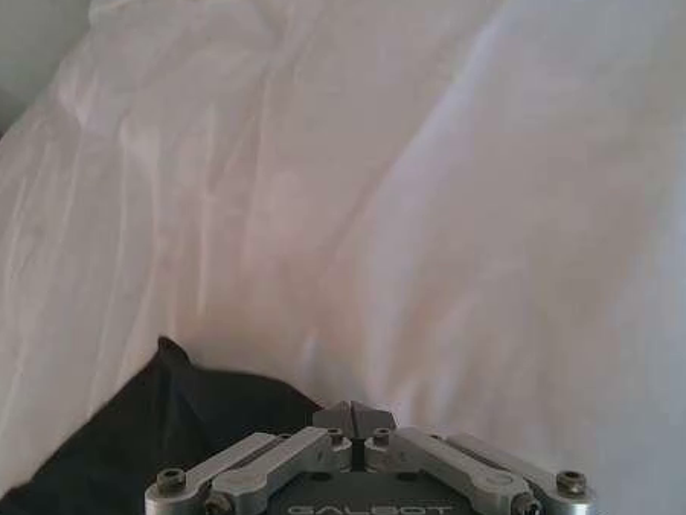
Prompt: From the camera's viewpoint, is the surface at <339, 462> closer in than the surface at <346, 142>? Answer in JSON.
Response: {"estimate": true}

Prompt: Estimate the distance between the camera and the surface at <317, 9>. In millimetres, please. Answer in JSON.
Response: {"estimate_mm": 490}

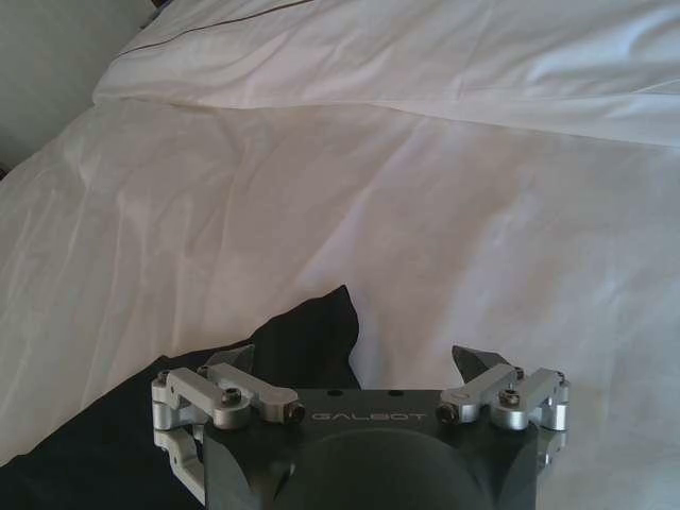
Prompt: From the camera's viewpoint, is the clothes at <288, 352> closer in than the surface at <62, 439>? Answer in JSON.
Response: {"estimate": true}

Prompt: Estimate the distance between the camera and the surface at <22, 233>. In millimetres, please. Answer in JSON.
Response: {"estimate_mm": 813}

